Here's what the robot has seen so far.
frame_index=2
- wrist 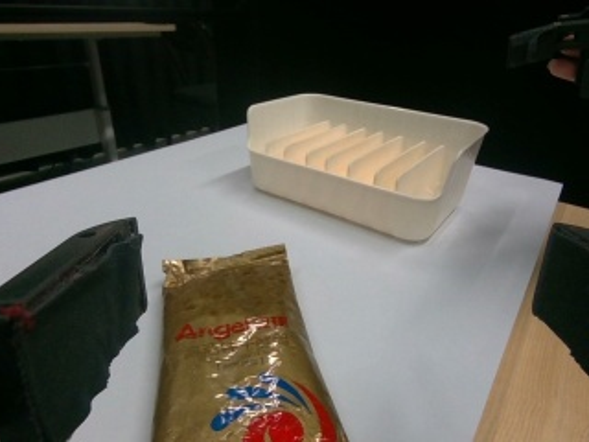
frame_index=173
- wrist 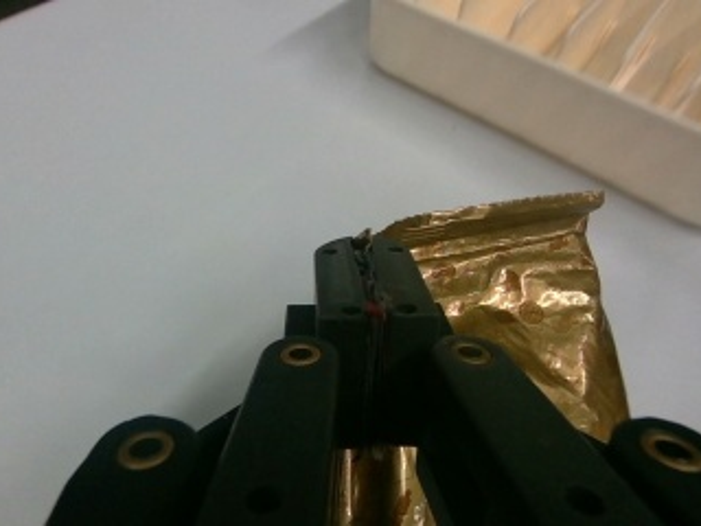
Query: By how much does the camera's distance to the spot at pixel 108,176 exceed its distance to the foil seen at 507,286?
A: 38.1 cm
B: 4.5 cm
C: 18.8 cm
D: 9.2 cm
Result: D
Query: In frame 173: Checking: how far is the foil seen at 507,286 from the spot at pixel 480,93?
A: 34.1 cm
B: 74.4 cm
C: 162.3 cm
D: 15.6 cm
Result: D
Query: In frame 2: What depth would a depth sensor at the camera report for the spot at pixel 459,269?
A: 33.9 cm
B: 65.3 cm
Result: A
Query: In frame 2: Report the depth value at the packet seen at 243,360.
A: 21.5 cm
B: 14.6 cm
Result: A
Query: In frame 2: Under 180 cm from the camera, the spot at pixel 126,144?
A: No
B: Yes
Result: A
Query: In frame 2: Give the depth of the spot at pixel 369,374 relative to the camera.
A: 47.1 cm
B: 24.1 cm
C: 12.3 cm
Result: B
